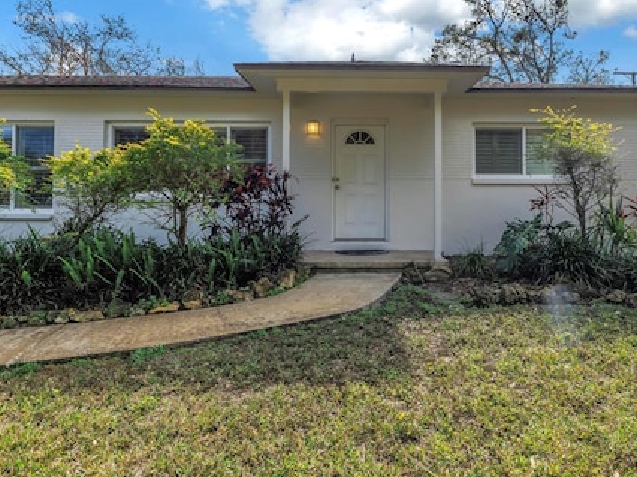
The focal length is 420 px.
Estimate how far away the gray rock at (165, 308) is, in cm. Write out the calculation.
Opposite edges: (148, 309), (179, 306)
True size ≈ 33.8 cm
Apparent size = √((179 - 148)² + (309 - 306)²) = 31 px
Distance from the camera = focal length · true size / apparent size = 420 · 33.8 / 31 = 457.9 cm
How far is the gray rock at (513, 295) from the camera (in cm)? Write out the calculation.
Opposite edges: (499, 294), (527, 294)
True size ≈ 34.0 cm
Apparent size = 527 - 499 = 28 px
Distance from the camera = focal length · true size / apparent size = 420 · 34.0 / 28 = 510.0 cm
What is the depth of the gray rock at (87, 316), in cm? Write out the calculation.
Opposite edges: (70, 318), (103, 314)
True size ≈ 35.2 cm
Apparent size = √((103 - 70)² + (318 - 314)²) = 33 px
Distance from the camera = focal length · true size / apparent size = 420 · 35.2 / 33 = 448.0 cm
